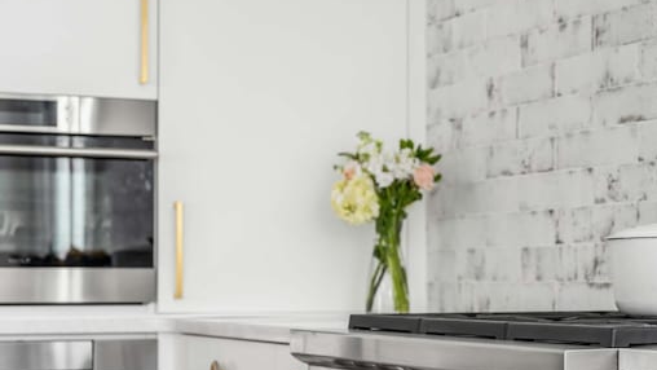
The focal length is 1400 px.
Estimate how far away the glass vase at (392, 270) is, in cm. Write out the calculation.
Edges: (396, 221), (396, 312)
Physical span ≈ 20.2 cm
Span in the image = 312 - 221 = 91 px
Depth = focal length × physical span / span in the image = 1400 × 20.2 / 91 = 310.8 cm
